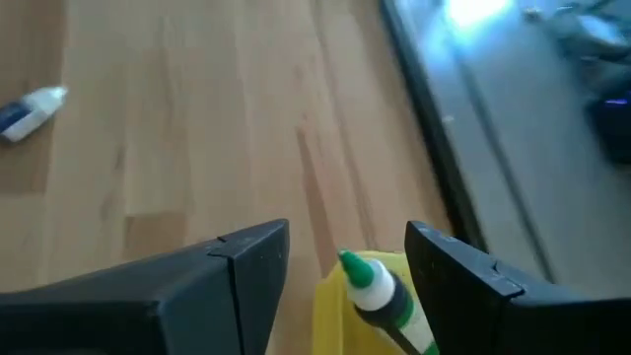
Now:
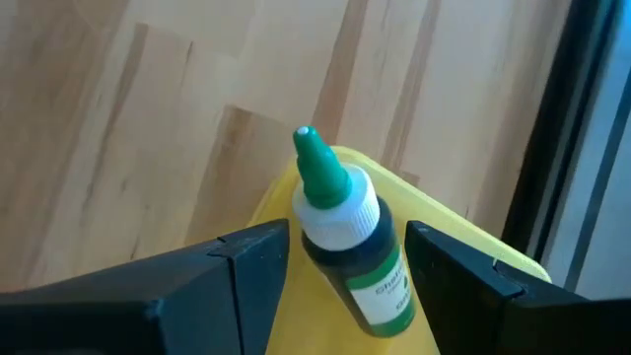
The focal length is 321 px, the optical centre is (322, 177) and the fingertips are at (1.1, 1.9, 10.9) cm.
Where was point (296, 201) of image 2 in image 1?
[347, 289]
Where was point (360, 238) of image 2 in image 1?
[388, 297]
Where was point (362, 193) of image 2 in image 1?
[380, 272]
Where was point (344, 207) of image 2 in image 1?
[374, 283]
